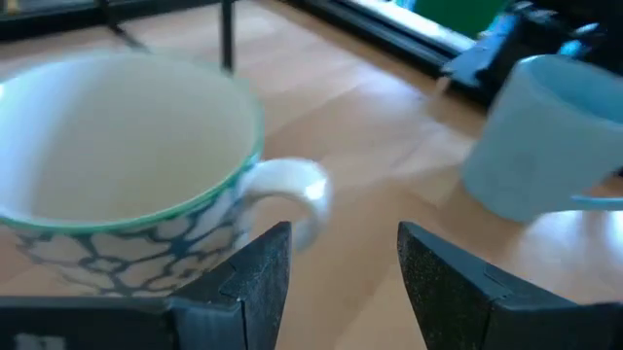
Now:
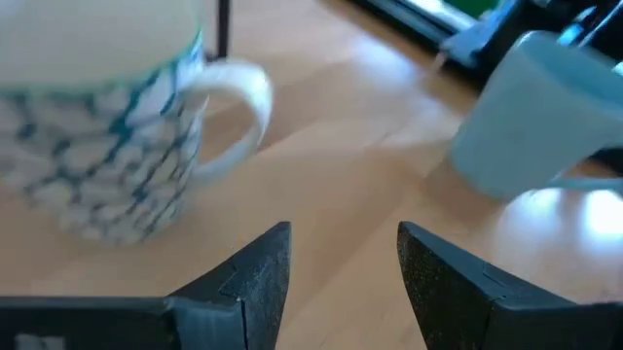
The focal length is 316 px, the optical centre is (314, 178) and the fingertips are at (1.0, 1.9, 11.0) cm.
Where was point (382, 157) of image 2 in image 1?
[393, 187]
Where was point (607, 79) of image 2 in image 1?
[617, 94]
